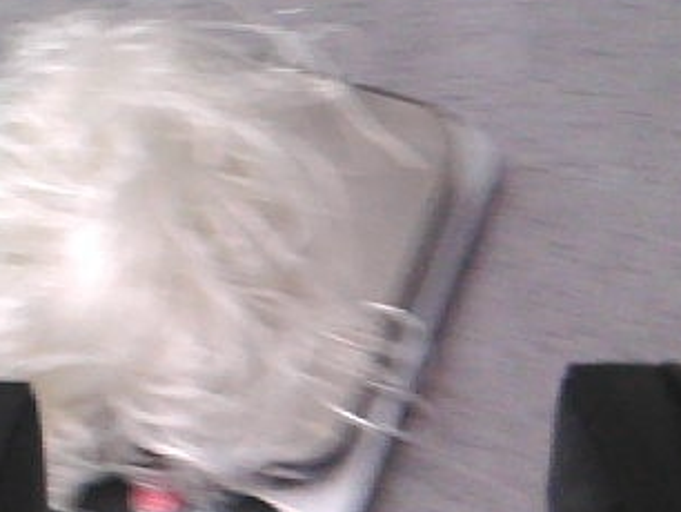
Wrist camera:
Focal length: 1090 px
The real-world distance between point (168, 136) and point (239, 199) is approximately 38 mm.
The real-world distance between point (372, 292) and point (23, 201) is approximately 112 mm.
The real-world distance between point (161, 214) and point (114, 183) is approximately 18 mm.
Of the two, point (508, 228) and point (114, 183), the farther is point (508, 228).
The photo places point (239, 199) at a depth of 364 mm.
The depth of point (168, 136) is 337 mm.
